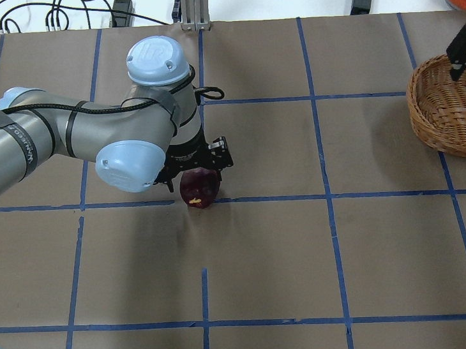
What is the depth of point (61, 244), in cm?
86.5
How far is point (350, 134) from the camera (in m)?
0.93
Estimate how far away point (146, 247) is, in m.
0.85
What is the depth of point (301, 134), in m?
0.94
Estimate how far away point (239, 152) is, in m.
0.93
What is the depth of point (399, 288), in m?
0.80
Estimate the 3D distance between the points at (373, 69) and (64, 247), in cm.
76.7
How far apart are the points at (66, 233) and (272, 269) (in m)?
0.40
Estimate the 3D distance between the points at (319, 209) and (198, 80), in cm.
39.9
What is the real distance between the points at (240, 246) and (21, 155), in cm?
46.9
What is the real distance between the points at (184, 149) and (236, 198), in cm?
23.2
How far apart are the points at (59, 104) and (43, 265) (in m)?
0.40
